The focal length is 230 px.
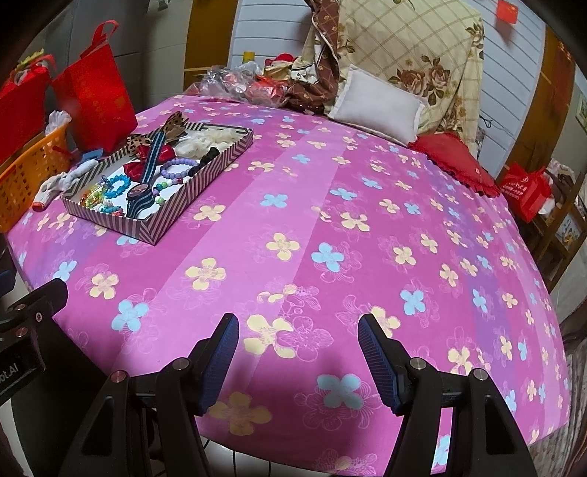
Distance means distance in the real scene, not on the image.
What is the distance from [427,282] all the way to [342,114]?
89.0 cm

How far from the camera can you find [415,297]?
0.787ft

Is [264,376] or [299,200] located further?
[299,200]

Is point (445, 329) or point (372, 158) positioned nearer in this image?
point (445, 329)

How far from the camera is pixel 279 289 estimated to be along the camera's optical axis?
0.720ft

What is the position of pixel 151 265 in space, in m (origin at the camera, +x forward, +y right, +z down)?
(0.210, -0.153, 0.025)

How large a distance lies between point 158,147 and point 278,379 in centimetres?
36.4

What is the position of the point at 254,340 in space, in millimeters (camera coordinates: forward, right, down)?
(177, -33, 86)

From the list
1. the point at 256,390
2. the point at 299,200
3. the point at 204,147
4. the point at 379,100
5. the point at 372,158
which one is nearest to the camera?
the point at 256,390

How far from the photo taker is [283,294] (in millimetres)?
216

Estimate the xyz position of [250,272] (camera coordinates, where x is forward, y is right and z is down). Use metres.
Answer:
(0.228, -0.044, 0.035)

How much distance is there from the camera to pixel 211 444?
0.348 ft

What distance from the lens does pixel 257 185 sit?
346 mm

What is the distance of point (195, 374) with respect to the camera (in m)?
0.063

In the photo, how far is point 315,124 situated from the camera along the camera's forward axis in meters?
0.676

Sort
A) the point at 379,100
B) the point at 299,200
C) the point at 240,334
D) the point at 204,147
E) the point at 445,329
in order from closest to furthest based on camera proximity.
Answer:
1. the point at 240,334
2. the point at 445,329
3. the point at 299,200
4. the point at 204,147
5. the point at 379,100

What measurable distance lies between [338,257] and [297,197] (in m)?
0.121

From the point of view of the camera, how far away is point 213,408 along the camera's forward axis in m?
0.128

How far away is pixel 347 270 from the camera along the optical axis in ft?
0.829

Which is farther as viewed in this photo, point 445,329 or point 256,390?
point 445,329

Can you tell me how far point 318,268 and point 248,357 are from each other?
0.400 feet

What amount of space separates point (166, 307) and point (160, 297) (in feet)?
0.046

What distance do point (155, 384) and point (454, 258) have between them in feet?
1.340
